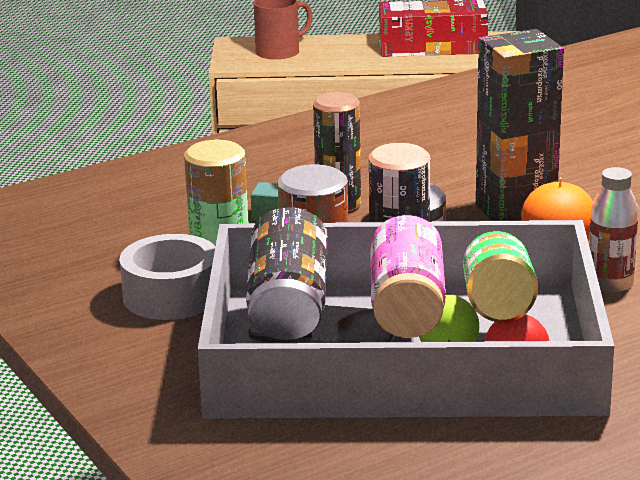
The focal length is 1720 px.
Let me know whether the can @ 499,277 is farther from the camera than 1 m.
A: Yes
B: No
A
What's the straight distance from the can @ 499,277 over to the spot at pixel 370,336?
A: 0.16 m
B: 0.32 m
A
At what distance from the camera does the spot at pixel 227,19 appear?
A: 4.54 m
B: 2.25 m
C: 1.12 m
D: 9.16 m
A
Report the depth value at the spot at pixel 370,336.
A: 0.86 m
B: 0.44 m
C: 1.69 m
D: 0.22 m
C
